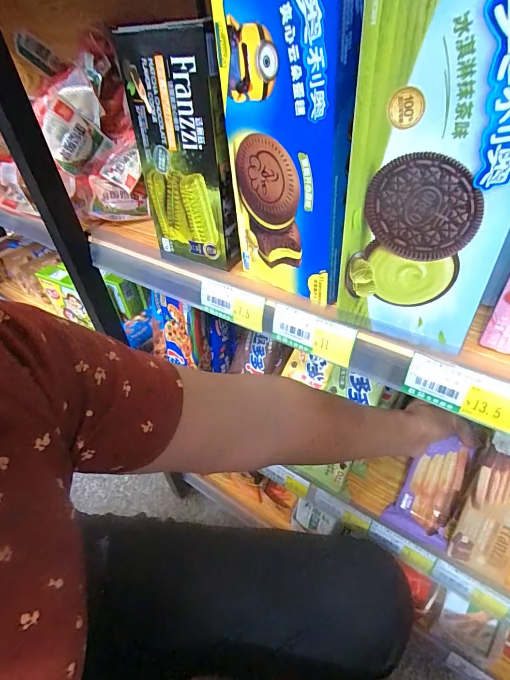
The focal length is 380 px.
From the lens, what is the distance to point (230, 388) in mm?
326

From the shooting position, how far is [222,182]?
1.111ft

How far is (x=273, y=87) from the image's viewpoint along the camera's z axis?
25.3 centimetres

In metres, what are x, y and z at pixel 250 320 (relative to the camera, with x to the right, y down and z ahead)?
(-0.005, -0.020, 0.375)

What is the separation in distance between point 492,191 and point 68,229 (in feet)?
1.50

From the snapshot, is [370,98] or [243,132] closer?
[370,98]

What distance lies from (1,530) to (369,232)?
271 mm

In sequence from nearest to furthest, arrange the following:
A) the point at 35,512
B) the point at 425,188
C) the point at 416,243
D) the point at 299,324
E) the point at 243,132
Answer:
1. the point at 35,512
2. the point at 425,188
3. the point at 416,243
4. the point at 243,132
5. the point at 299,324

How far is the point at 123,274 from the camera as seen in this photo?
18.45 inches

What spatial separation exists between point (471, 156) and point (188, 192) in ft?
0.78

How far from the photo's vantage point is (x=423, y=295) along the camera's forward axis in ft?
0.86

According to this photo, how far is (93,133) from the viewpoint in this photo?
1.680 feet

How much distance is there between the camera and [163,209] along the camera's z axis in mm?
379

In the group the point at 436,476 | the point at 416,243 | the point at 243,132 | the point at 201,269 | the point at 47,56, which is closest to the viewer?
the point at 416,243

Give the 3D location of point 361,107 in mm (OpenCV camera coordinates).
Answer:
(61, -133, 214)

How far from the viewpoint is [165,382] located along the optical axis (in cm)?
25.6

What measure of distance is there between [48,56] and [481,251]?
2.406 ft

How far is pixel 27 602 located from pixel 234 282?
0.929 ft

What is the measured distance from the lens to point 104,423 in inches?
8.80

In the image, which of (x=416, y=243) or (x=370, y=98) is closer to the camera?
(x=370, y=98)

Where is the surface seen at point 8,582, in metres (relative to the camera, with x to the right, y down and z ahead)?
(-0.122, 0.120, 0.186)

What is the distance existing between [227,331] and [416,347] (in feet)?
1.06

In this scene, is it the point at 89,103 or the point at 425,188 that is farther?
the point at 89,103
